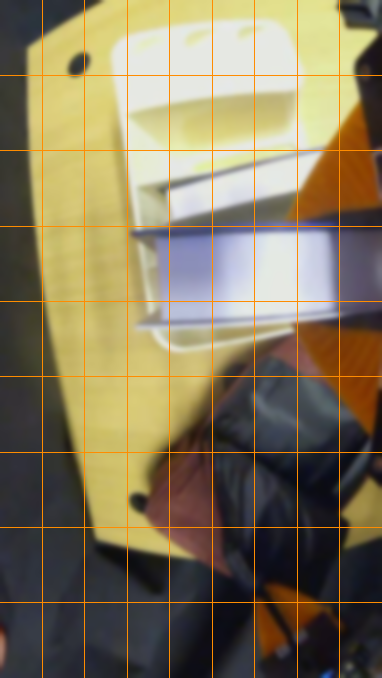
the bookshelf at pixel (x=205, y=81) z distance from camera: 28.8 cm.
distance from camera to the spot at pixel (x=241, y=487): 39.6 cm.
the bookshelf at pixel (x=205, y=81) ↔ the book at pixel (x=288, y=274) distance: 30.0 cm.
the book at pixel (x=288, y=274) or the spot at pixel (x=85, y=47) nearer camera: The book at pixel (x=288, y=274).
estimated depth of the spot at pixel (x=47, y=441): 49.5 cm.
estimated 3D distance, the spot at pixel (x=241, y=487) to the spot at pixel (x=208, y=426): 10.0 cm.
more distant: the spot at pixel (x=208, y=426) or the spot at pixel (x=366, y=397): The spot at pixel (x=208, y=426).
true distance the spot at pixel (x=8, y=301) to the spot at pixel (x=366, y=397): 46.9 cm.
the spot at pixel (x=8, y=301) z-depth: 40.5 cm.
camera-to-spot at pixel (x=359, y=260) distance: 11.3 cm.
